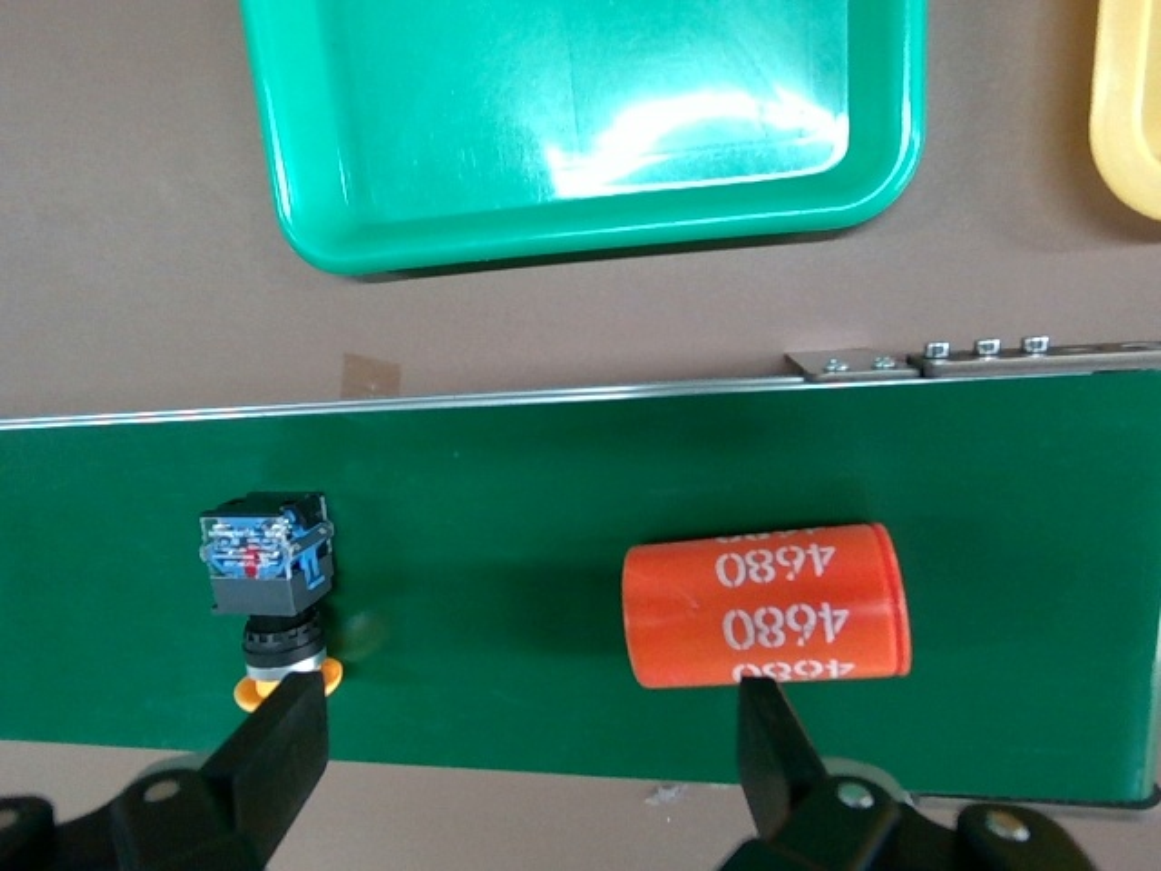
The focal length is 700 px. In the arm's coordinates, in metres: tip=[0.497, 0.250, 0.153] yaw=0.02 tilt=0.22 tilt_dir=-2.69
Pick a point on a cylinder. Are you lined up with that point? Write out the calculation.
Cylinder: at (791, 603)
Going straight down, the gripper lands at: (601, 555)
Offset right in the image ≈ 0.062 m
Offset up in the image ≈ 0.001 m
Image right, in the arm's axes = (cos(yaw), sin(yaw)) = (cos(0.02), sin(0.02)) = (1.000, 0.020)
Image up, in the arm's axes = (-sin(yaw), cos(yaw)) = (-0.020, 1.000)
Move = offset right · image right + offset up · image up = 0.062 · (1.000, 0.020) + 0.001 · (-0.020, 1.000) = (0.062, 0.002) m
Goal = tip + move = (0.497, 0.250) + (0.062, 0.002) = (0.559, 0.252) m
Distance to move = √(0.062² + 0.002²) = 0.062 m
Lined up (within 0.02 m)? 0.062 ≥ 0.02, so no
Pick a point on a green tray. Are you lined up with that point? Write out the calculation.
Green tray: at (441, 131)
Going straight down, the gripper lands at: (601, 555)
Offset right in the image ≈ -0.077 m
Offset up in the image ≈ 0.159 m
Image right, in the arm's axes = (cos(yaw), sin(yaw)) = (cos(0.02), sin(0.02)) = (1.000, 0.020)
Image up, in the arm's axes = (-sin(yaw), cos(yaw)) = (-0.020, 1.000)
Move = offset right · image right + offset up · image up = -0.077 · (1.000, 0.020) + 0.159 · (-0.020, 1.000) = (-0.080, 0.157) m
Goal = tip + move = (0.497, 0.250) + (-0.080, 0.157) = (0.417, 0.407) m
Distance to move = √((-0.080)² + 0.157²) = 0.176 m
Lined up (within 0.02 m)? 0.176 ≥ 0.02, so no
